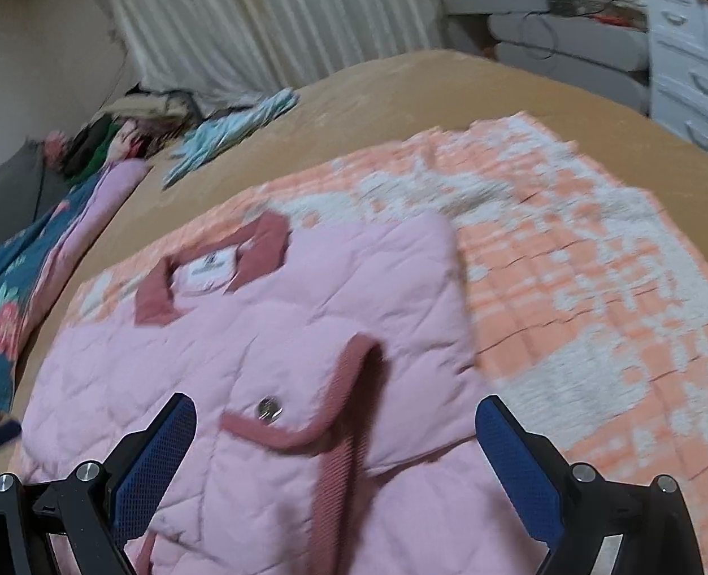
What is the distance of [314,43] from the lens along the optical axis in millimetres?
2008

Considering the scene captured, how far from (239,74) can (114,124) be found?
38.23 inches

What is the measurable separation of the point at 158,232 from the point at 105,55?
2.47 m

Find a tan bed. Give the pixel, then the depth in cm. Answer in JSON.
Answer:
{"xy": [395, 96], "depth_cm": 77.0}

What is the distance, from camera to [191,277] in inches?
16.24

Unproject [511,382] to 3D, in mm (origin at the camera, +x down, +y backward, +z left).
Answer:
(62, -210, -106)

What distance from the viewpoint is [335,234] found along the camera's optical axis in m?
0.37

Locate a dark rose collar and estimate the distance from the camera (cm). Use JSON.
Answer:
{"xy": [271, 240], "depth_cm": 37.7}

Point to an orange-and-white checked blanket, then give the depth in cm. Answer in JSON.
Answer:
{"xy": [593, 299], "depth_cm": 22.7}

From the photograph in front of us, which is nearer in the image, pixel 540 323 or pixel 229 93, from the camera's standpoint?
pixel 540 323

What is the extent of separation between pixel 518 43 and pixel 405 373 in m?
1.94

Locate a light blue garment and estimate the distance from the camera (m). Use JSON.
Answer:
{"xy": [237, 130], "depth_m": 0.922}

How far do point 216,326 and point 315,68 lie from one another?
250.8 centimetres

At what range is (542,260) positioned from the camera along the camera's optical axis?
27.3cm

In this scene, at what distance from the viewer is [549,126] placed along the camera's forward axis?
44.1cm

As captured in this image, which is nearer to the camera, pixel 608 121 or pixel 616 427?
pixel 616 427

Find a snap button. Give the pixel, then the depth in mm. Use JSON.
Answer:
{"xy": [271, 409], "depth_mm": 190}

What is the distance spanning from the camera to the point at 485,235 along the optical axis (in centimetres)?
31.8

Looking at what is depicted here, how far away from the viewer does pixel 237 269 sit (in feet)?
1.26

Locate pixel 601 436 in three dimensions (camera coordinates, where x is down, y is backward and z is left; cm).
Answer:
(8.8, -15.7, -15.3)

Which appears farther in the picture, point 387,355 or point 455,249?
point 455,249

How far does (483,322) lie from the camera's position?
0.25m
